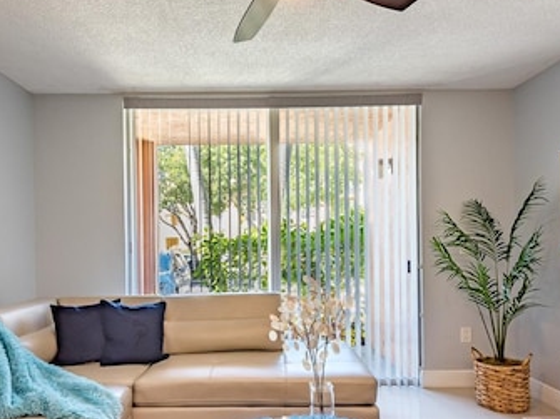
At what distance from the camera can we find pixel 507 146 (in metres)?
4.05

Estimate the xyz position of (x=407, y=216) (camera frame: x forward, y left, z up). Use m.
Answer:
(3.99, -1.08, -0.07)

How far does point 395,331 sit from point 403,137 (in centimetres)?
165

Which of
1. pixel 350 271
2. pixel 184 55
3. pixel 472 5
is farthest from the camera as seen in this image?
pixel 350 271

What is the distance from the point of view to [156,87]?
3733mm

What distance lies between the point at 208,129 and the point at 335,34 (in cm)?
147

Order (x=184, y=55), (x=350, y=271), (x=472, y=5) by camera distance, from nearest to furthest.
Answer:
(x=472, y=5), (x=184, y=55), (x=350, y=271)

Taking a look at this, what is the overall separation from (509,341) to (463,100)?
2.07 m

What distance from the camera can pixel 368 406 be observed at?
2581 mm

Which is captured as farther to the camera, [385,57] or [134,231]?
[134,231]

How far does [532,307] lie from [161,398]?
9.61 feet

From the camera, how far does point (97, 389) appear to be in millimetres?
2226

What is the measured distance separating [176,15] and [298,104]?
151 cm

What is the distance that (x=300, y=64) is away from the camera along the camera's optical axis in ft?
10.9

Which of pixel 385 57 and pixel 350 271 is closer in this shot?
pixel 385 57

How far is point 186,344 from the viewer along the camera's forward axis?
3.12 m

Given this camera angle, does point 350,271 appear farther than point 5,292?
Yes

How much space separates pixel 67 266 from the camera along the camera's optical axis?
3765mm

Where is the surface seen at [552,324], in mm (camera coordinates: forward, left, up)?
(3439, -2016, -869)

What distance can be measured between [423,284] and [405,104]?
59.9 inches

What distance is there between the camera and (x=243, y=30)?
2157mm

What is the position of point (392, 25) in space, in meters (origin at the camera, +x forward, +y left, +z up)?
(2.81, -0.64, 1.05)

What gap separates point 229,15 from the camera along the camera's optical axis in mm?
2610
